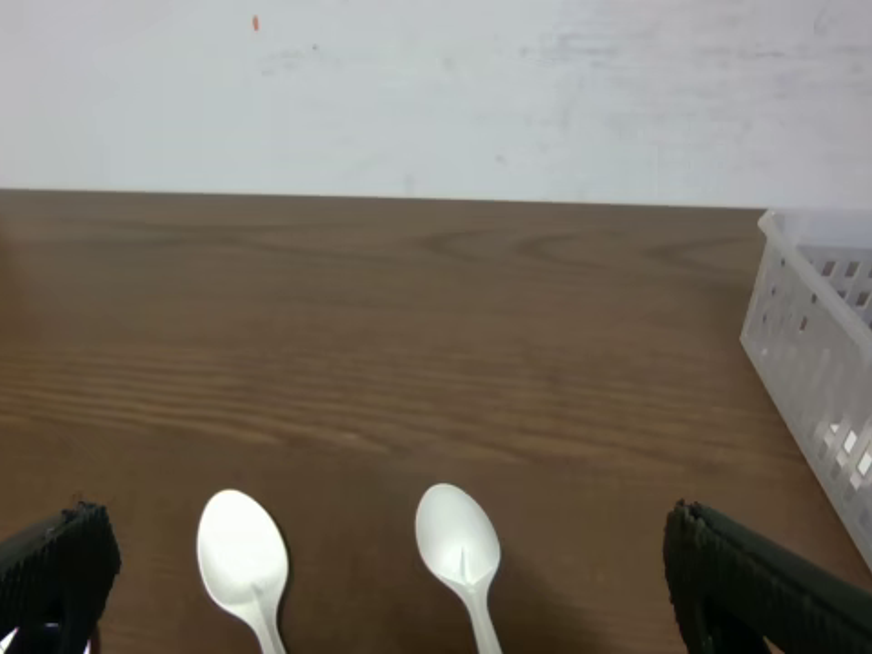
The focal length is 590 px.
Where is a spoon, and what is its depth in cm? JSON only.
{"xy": [453, 524], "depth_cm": 28.0}
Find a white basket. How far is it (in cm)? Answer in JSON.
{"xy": [852, 320], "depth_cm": 26.7}
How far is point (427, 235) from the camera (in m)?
0.540
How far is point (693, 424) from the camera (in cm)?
33.8
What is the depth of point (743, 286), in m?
0.456
